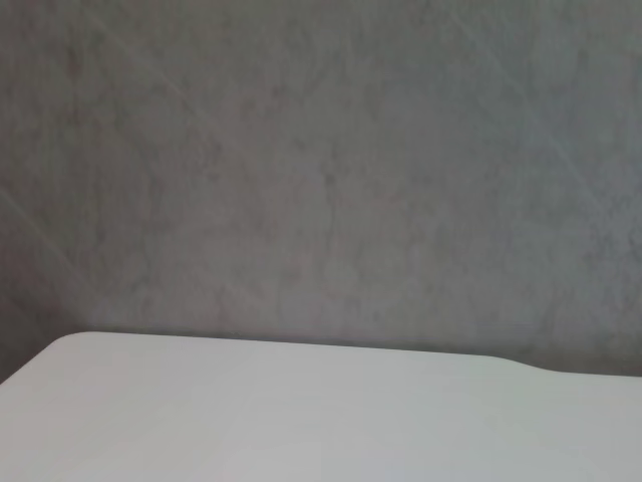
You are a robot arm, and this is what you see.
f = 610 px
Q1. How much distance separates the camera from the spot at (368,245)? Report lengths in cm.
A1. Around 51.7 centimetres

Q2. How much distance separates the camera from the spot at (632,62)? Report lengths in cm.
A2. Around 46.5 centimetres

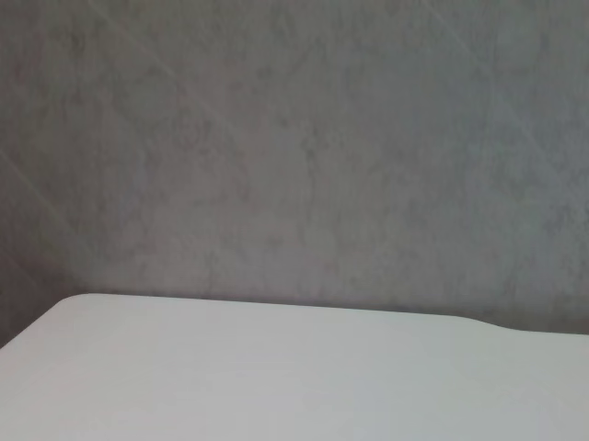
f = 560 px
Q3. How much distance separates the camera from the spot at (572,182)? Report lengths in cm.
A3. Around 49.1 centimetres

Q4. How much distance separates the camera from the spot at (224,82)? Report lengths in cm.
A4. Around 49.9 centimetres

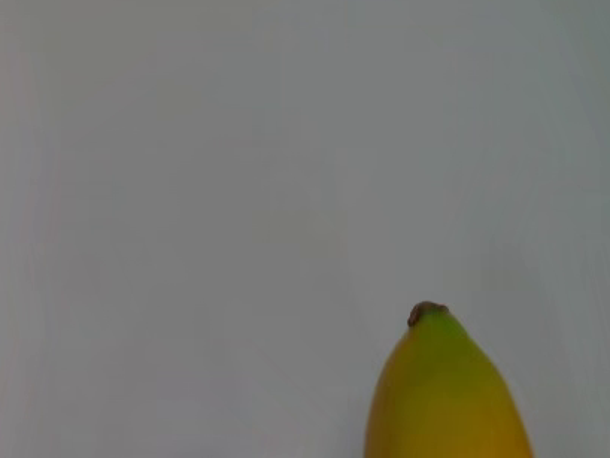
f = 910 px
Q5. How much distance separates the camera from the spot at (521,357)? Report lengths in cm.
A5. Around 28.8 centimetres

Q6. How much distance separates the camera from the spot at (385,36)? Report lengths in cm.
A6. Around 35.3 centimetres

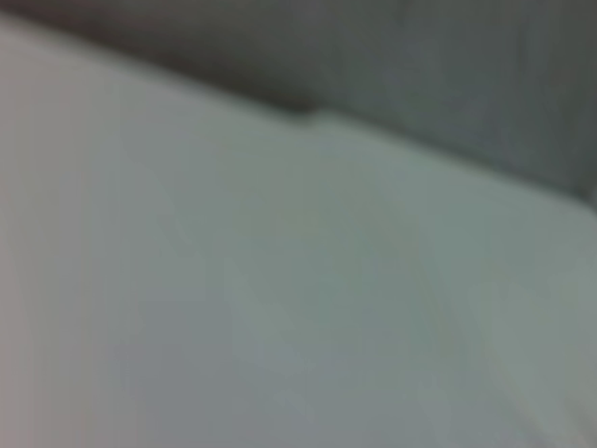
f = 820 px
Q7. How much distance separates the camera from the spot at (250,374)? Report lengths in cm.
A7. Around 35.4 centimetres

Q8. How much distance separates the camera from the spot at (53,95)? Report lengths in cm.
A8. Around 40.4 centimetres

